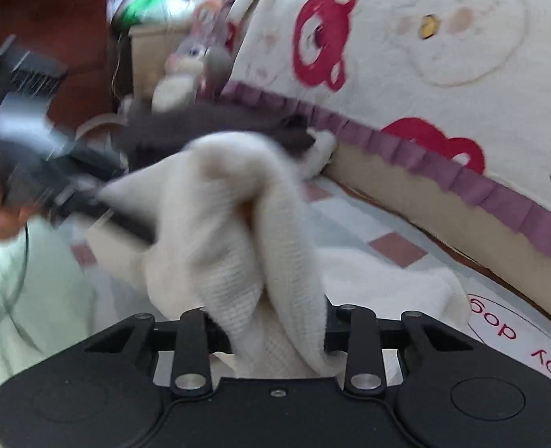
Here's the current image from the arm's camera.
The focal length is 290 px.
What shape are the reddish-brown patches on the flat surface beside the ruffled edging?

Roughly square

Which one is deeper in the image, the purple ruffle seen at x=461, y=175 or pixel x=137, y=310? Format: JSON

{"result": "purple ruffle seen at x=461, y=175"}

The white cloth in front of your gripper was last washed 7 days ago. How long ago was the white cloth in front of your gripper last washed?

7 days ago

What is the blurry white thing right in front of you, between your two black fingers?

It is a piece of soft white cloth, possibly a garment.

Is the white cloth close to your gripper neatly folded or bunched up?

The white cloth is bunched up.

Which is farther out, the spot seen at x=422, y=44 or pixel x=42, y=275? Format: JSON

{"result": "spot seen at x=422, y=44"}

